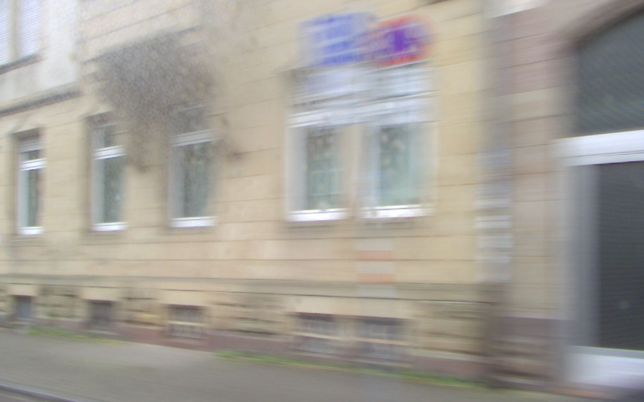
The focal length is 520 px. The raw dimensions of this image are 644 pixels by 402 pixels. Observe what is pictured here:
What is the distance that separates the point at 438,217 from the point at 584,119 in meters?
1.77

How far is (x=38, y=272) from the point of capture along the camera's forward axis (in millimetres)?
9772

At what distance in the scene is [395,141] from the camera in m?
7.21

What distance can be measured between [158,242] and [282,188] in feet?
8.17

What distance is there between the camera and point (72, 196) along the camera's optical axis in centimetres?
946

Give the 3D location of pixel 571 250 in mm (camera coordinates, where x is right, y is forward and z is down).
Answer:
(2672, 5752, 524)

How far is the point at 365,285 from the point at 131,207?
4.49 metres

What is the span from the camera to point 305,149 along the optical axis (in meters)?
7.89

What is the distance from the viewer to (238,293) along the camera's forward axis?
7.41 metres

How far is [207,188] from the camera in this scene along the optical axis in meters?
8.75

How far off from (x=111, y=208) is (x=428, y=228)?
6458 mm

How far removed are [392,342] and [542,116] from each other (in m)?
2.99

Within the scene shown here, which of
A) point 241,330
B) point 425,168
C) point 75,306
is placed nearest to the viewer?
point 425,168

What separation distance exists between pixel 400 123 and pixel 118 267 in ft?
20.1

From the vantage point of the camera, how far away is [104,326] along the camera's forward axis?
29.1 feet

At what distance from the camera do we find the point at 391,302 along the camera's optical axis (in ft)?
20.8

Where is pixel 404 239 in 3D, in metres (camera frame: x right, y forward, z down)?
(1.01, 6.41, 0.46)

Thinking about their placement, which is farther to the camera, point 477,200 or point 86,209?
point 86,209

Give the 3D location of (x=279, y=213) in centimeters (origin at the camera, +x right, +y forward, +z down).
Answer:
(-61, 730, 17)

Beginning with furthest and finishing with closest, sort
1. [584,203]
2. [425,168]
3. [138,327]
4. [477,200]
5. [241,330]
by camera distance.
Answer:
[138,327]
[241,330]
[425,168]
[477,200]
[584,203]

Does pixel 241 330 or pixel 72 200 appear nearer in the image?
pixel 241 330

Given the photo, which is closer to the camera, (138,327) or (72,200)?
(138,327)

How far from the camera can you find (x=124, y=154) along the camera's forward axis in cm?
837
